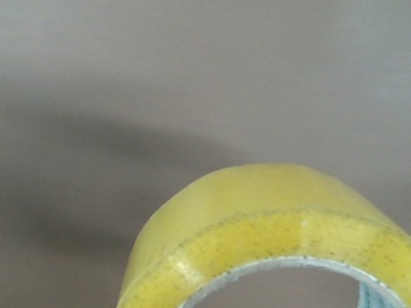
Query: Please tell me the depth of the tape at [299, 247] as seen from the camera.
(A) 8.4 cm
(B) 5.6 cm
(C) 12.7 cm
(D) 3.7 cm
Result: (C)
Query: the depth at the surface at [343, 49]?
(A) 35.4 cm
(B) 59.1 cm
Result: (A)
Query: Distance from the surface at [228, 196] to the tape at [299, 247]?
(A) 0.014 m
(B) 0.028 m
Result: (B)
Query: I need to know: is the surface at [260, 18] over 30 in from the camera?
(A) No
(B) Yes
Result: (A)
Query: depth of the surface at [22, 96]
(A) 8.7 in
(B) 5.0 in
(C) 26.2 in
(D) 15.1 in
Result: (D)
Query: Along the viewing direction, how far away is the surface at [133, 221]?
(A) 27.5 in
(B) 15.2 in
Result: (B)
